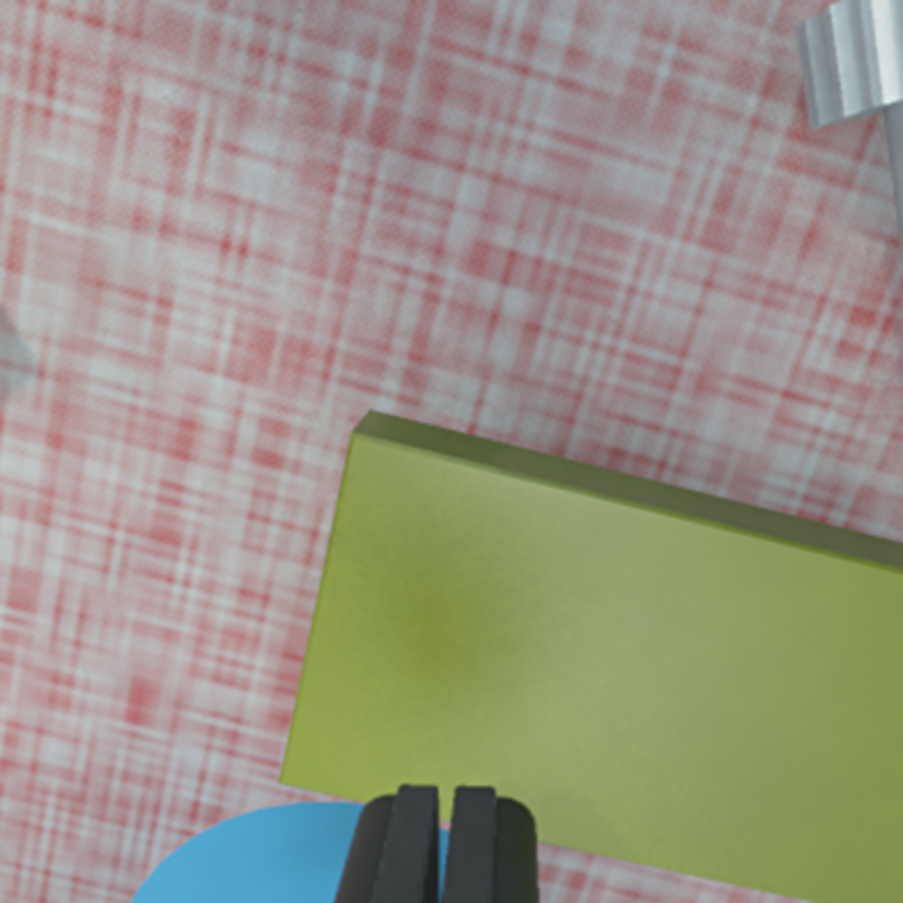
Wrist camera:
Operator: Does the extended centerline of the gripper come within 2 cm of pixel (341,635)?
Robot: no
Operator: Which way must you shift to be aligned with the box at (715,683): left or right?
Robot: right
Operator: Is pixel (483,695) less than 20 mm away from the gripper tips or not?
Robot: no
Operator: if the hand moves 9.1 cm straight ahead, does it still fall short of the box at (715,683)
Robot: no
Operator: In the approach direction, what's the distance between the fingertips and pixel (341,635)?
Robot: 3.6 cm
